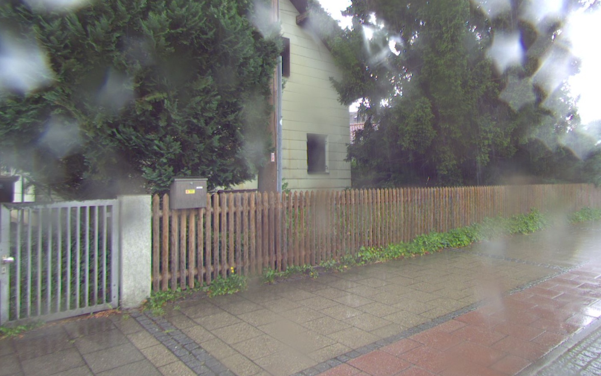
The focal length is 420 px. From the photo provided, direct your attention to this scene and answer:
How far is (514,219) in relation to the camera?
935cm

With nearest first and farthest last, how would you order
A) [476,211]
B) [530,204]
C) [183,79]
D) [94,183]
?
[183,79] → [94,183] → [476,211] → [530,204]

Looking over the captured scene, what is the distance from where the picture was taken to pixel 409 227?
7155mm

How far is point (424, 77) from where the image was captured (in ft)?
30.1

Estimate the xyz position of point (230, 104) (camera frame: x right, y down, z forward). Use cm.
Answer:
(-83, -96, 504)

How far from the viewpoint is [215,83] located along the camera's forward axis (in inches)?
188

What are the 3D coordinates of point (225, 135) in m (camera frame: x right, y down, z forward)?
(-0.98, -0.67, 5.62)

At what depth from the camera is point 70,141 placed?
4298 millimetres

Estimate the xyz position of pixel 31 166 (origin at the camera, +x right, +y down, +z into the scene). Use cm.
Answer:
(-290, -22, 470)

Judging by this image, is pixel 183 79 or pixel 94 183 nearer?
pixel 183 79

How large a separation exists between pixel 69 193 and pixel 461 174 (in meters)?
9.06

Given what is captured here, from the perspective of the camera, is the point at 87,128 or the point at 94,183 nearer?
the point at 87,128

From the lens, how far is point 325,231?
704cm

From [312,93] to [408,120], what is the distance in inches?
169

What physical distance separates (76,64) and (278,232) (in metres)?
3.62

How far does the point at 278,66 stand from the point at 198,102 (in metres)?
1.46

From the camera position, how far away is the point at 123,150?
15.6ft

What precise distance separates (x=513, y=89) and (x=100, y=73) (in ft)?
28.9

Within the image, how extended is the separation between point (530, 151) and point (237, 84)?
10.4 meters

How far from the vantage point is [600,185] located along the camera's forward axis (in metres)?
13.4

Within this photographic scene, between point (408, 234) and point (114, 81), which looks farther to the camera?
point (408, 234)

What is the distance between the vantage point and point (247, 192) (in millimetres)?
5167

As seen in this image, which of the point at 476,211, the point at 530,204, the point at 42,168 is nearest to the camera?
the point at 42,168
